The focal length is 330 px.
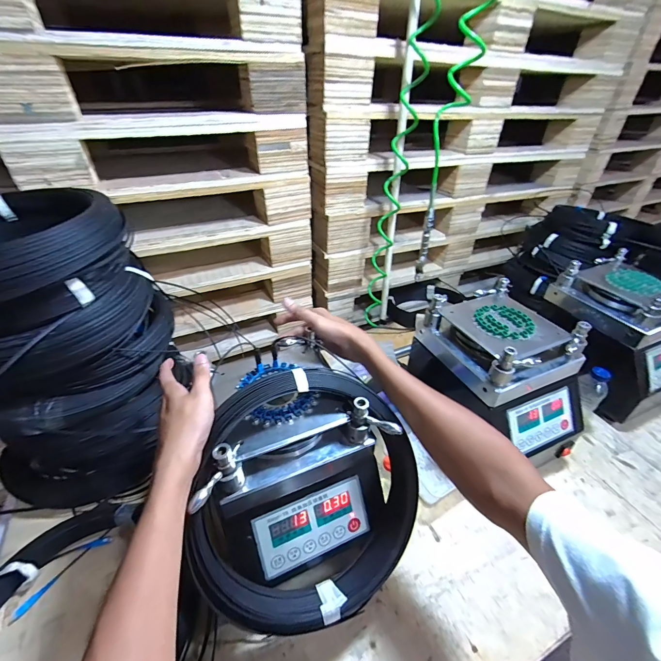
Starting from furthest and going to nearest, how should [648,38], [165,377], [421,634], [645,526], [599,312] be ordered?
[648,38] → [599,312] → [645,526] → [421,634] → [165,377]

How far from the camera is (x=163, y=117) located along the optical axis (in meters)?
0.662

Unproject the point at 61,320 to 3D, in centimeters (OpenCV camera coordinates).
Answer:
(-38.5, -1.5, 47.5)

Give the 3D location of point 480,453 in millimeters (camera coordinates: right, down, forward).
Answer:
(166, 137, 369)

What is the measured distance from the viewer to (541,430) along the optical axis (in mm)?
600

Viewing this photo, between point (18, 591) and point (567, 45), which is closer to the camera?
point (18, 591)

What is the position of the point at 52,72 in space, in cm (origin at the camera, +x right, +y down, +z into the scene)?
(-46.5, -43.0, 55.5)

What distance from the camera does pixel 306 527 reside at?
1.455 feet

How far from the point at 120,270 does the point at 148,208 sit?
461 mm

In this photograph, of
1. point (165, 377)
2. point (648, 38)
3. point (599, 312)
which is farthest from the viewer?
point (648, 38)

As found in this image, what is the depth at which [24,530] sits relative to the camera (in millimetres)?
584

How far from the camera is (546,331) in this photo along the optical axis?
0.597m

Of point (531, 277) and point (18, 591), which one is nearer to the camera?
point (18, 591)

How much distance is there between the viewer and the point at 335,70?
72.0 centimetres

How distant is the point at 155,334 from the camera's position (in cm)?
60.3

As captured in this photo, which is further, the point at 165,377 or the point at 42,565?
the point at 42,565

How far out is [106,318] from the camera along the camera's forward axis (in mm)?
527

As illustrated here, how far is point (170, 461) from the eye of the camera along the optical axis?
1.057 feet

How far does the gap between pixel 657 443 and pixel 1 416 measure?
123.9 centimetres

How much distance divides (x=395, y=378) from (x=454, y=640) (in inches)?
15.16

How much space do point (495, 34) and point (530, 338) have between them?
29.74 inches

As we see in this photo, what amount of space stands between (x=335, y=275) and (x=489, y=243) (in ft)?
2.165

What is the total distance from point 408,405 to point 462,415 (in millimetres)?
66
